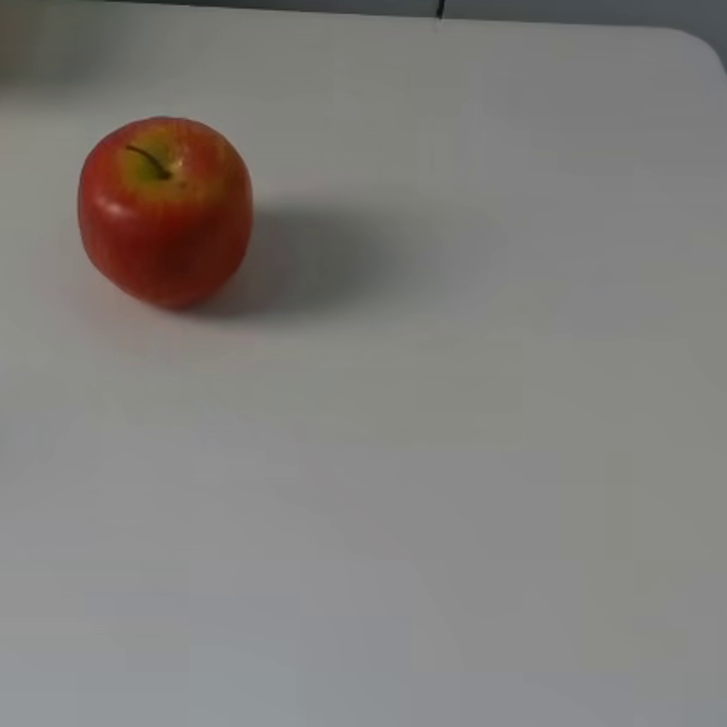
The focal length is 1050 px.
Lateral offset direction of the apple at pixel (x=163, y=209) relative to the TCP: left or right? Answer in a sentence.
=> With respect to the fingers, the apple at pixel (x=163, y=209) is located on the left.
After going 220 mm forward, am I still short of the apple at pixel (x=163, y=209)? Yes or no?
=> yes
